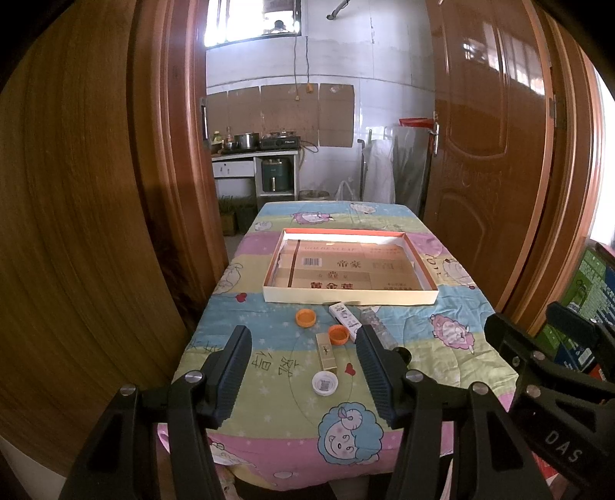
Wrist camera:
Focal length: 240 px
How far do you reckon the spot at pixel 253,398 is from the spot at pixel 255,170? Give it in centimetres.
182.8 cm
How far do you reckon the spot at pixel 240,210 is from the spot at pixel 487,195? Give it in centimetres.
191.2 cm
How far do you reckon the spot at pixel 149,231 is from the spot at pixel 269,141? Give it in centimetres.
161.7 cm
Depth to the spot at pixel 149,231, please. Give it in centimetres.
31.3 cm
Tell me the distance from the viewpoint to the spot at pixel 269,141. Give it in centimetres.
163.4 cm
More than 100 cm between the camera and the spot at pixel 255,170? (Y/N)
Y
